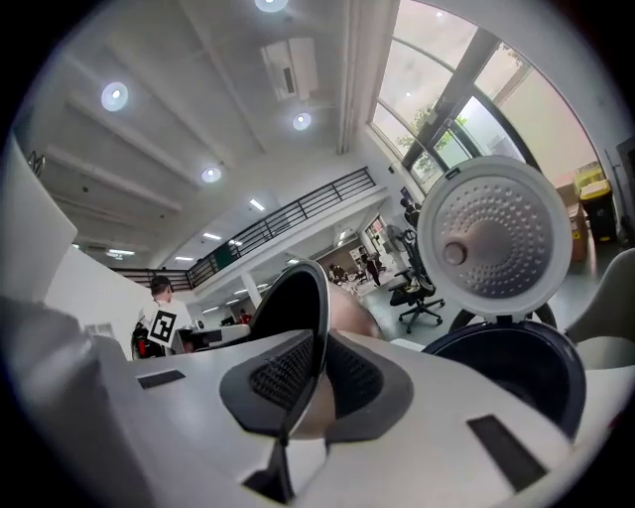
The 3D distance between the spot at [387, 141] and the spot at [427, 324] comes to 4.9 m.
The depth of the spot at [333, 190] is 5.2 m.
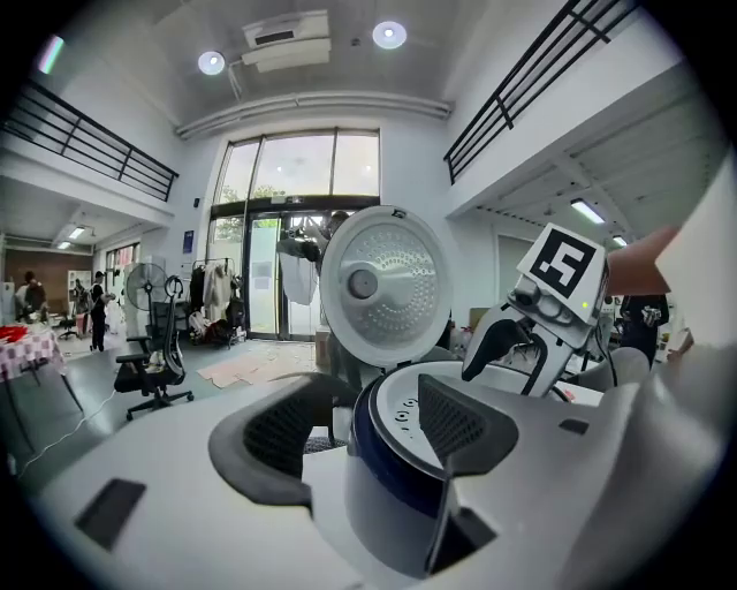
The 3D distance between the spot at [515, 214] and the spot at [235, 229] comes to 6.2 m.
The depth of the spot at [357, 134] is 3.3 m.
